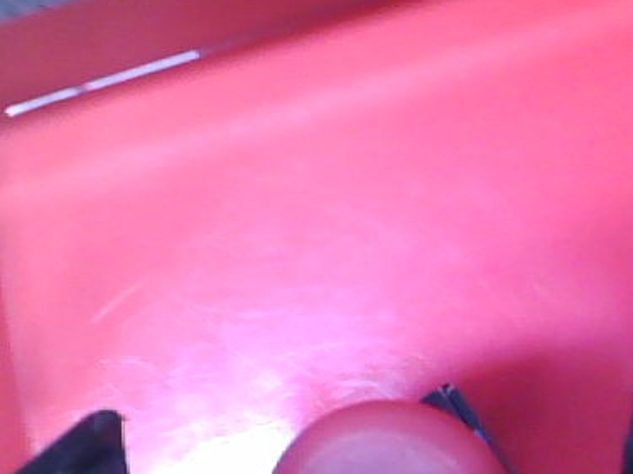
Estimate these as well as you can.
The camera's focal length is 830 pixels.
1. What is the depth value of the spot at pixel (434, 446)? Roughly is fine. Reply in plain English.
116 mm from the camera.
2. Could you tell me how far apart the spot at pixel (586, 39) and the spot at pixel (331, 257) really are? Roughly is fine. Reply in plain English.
Best guess: 83 mm.
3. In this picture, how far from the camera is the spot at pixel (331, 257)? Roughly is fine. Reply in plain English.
It's about 203 mm away.
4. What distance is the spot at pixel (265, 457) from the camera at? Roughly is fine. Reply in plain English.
That's 196 mm.
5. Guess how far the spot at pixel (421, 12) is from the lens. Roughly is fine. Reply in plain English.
Depth: 210 mm.
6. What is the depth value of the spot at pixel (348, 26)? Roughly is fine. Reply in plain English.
The camera is 212 mm from the spot at pixel (348, 26).
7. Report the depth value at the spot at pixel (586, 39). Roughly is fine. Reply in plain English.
Approximately 202 mm.
